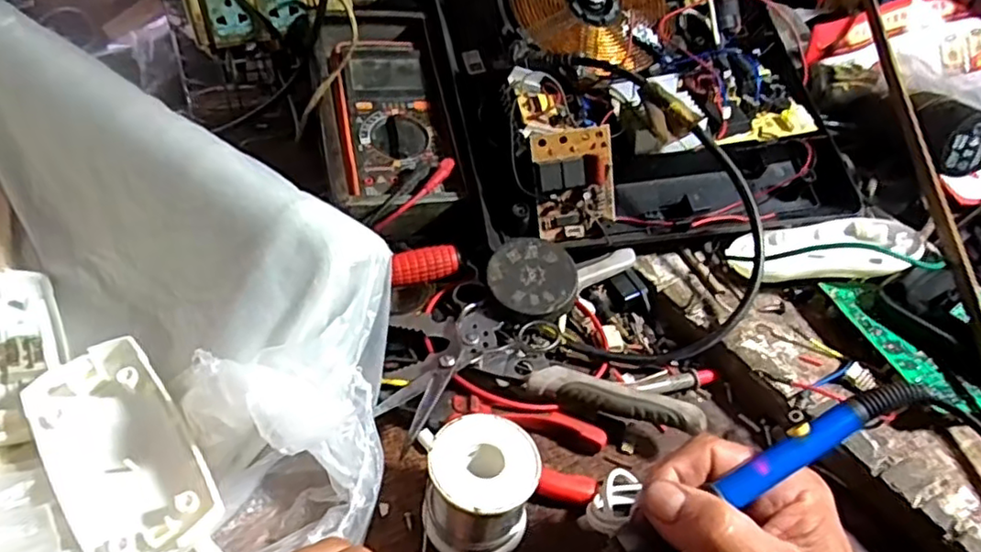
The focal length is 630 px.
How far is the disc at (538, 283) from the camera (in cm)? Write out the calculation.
Opposite edges: (486, 277), (578, 277)
Physical span ≈ 5.9 cm
Span in pixels = 578 - 486 = 92 px
Distance from the camera = focal length × physical span / span in pixels = 630 × 5.9 / 92 = 40.4 cm
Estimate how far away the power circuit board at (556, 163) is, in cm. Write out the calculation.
Opposite edges: (536, 70), (582, 238)
Physical span ≈ 12.6 cm
Span in pixels = √((582 - 536)² + (238 - 70)²) = 174 px
Distance from the camera = focal length × physical span / span in pixels = 630 × 12.6 / 174 = 45.6 cm
